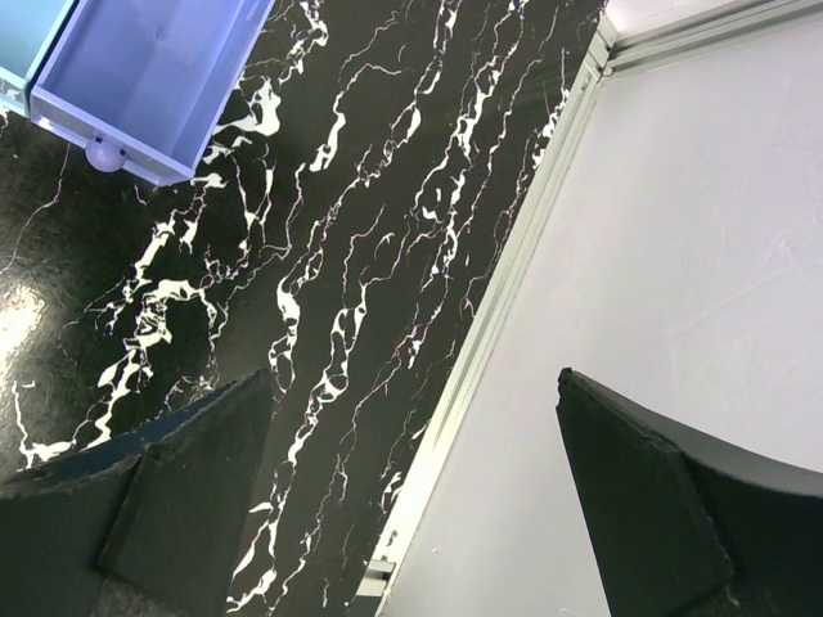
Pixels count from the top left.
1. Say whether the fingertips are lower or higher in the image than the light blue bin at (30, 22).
Lower
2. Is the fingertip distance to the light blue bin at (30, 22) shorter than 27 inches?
Yep
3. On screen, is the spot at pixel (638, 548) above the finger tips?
Nope
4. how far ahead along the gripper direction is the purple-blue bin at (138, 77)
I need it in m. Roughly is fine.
0.23
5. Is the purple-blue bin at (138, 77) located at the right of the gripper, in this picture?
Nope
